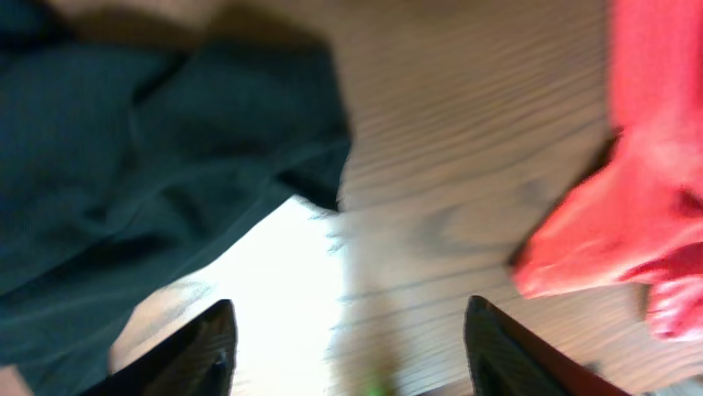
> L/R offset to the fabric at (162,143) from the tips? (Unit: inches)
left: 4
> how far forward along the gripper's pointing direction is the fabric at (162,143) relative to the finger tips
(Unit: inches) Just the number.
5
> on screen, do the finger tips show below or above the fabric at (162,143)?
below
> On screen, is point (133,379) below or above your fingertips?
below
